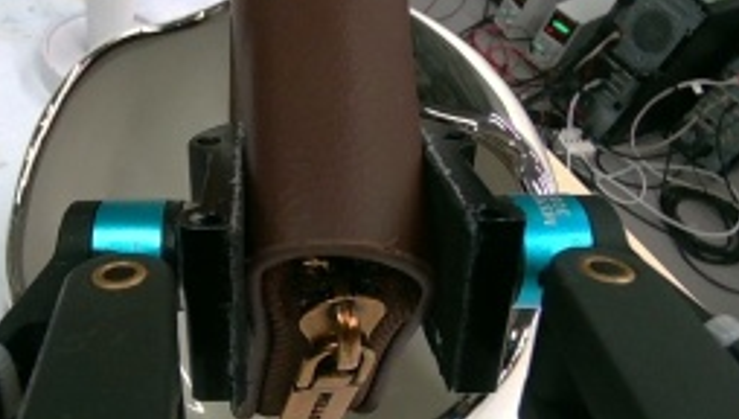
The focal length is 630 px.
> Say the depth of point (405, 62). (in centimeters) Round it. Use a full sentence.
The distance between the lens and point (405, 62) is 11 centimeters.
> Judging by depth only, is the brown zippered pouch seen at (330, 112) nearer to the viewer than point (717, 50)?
yes
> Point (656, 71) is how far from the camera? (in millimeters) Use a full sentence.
Point (656, 71) appears at a camera distance of 1410 millimeters.
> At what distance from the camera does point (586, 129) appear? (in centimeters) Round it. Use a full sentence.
The camera is separated from point (586, 129) by 157 centimeters.
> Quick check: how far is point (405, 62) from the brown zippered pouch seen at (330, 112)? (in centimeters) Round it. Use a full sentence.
The actual distance between point (405, 62) and the brown zippered pouch seen at (330, 112) is close to 2 centimeters.
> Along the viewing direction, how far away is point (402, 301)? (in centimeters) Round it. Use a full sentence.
The camera sees point (402, 301) at a depth of 10 centimeters.
